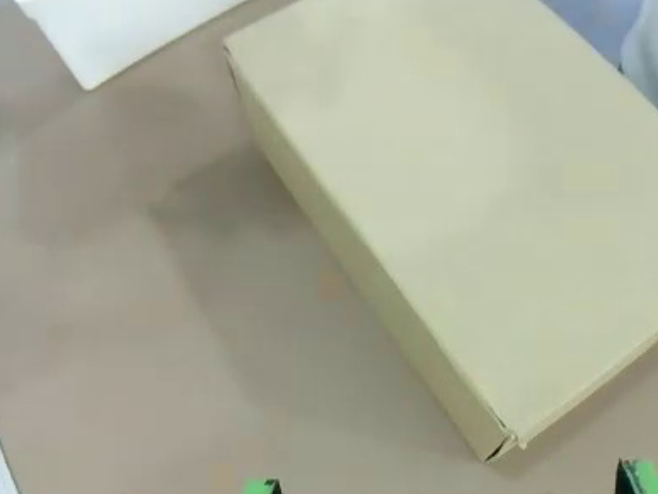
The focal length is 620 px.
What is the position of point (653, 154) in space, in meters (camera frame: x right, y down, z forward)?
(0.205, -0.062, 0.354)

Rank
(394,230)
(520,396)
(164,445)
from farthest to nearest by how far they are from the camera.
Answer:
(164,445) > (394,230) > (520,396)

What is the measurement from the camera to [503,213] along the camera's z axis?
1.144ft

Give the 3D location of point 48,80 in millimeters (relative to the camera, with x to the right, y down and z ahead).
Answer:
(-312, -184, 620)

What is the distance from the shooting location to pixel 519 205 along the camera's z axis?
0.350 m

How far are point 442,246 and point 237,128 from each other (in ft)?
0.907

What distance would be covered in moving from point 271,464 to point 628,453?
0.256 m

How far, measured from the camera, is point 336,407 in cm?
43.2

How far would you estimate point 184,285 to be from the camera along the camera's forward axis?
0.489 m

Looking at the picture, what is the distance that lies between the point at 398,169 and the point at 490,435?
0.167m

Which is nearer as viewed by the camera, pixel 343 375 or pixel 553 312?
pixel 553 312

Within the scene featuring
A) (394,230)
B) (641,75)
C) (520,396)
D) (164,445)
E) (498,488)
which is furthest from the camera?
(641,75)

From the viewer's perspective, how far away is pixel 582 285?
32.4cm

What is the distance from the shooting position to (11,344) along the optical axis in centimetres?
48.7

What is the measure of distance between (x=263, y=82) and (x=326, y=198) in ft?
0.321

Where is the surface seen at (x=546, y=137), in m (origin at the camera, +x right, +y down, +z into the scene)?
(0.135, -0.071, 0.368)

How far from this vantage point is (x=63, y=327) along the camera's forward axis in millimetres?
487

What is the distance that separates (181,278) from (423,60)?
25.3cm

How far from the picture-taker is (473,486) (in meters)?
0.394

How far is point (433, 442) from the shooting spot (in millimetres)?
412

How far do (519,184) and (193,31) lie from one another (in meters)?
0.415

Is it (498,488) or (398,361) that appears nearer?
(498,488)

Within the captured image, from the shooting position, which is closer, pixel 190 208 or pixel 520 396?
pixel 520 396
